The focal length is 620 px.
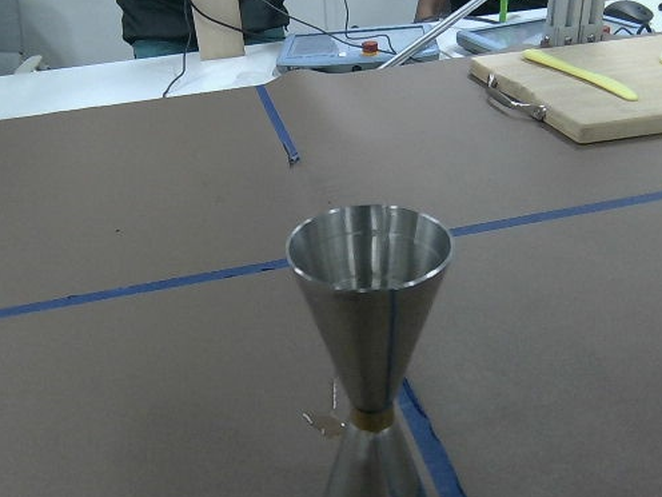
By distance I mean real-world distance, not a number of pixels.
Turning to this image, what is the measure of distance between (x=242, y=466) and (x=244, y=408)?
0.03 meters

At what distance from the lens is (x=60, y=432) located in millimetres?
283

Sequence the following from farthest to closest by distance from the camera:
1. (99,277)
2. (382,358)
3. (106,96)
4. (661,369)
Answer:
(106,96) > (99,277) > (661,369) > (382,358)

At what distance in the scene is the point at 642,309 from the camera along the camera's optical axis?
331mm

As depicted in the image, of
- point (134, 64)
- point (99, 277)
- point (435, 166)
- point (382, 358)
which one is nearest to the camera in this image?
point (382, 358)

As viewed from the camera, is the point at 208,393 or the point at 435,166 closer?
the point at 208,393

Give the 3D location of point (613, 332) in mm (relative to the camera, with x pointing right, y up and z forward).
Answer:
(142, -42, 317)

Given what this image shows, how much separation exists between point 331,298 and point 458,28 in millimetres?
1288

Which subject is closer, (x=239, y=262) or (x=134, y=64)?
(x=239, y=262)

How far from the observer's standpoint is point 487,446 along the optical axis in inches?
10.24

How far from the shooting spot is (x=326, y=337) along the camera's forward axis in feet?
0.59

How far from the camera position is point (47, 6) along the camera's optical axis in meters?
2.28

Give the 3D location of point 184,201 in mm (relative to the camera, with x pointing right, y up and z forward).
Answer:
(-114, 37, 481)

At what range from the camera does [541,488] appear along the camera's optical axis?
0.24 meters

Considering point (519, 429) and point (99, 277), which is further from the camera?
point (99, 277)

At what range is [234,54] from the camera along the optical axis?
1289 millimetres

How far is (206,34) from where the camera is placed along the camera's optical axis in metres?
1.26

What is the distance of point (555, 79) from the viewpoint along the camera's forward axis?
61.4 centimetres

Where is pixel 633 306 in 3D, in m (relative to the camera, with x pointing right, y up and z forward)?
(0.161, -0.031, 0.334)

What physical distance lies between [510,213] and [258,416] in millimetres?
237

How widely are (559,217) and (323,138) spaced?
0.24m

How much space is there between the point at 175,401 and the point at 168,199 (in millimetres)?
227

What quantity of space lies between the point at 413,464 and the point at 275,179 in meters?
0.32
